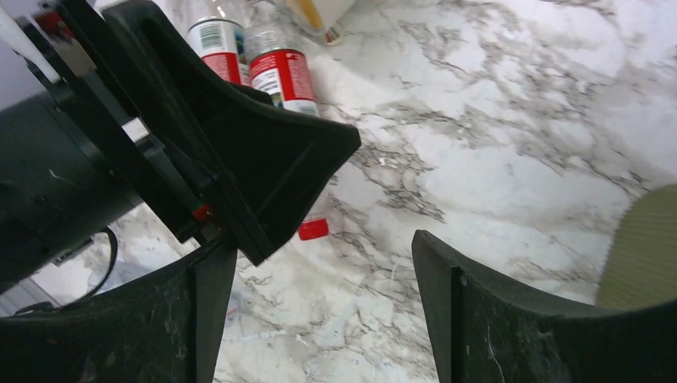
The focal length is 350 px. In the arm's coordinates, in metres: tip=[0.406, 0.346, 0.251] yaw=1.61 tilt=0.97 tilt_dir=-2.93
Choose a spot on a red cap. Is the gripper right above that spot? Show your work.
Red cap: at (314, 229)
Spot straight below the gripper: (384, 226)
Offset right in the image ≈ -0.065 m
Offset up in the image ≈ -0.002 m
Image right, in the arm's axes = (cos(yaw), sin(yaw)) = (cos(1.61), sin(1.61)) = (-0.039, 0.999)
Image up, in the arm's axes = (-sin(yaw), cos(yaw)) = (-0.999, -0.039)
Move = offset right * image right + offset up * image up = -0.065 * (-0.039, 0.999) + (-0.002) * (-0.999, -0.039) = (0.005, -0.065) m
Target = tip + move = (0.406, 0.346) + (0.005, -0.065) = (0.411, 0.281) m
Distance to move = sqrt(0.005^2 + (-0.065)^2) = 0.065 m
Lined up (within 0.02 m)? 0.065 >= 0.02, so no
